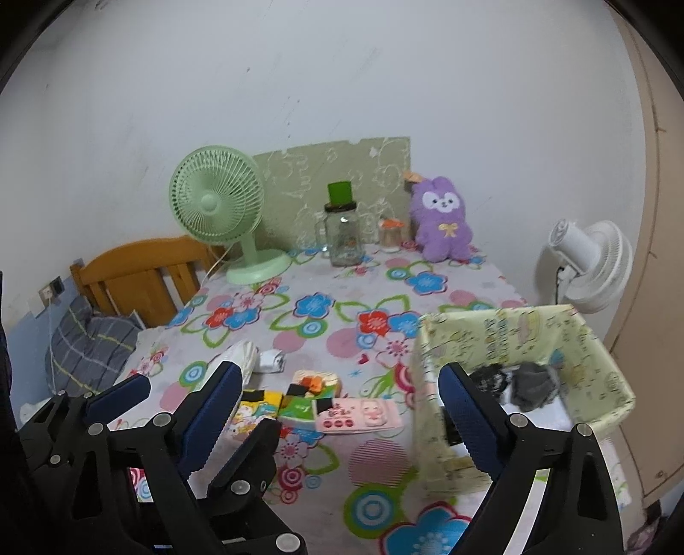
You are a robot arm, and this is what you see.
Q: depth of the spot at pixel (332, 205)
A: ~21.2 inches.
Q: Which one is farther, camera-wise: the spot at pixel (407, 222) or the spot at pixel (378, 480)?
A: The spot at pixel (407, 222).
Q: What's the spatial distance between the spot at pixel (382, 220) and the spot at pixel (407, 222)?
A: ~2.7 inches.
Q: How far away from the viewer does the spot at pixel (382, 220) sit?
A: ~26.4 inches.
Q: what depth is the spot at pixel (284, 317) at
A: ~17.7 inches.
Q: Please report the distance between the lens and the spot at pixel (490, 256).
A: ~27.3 inches.
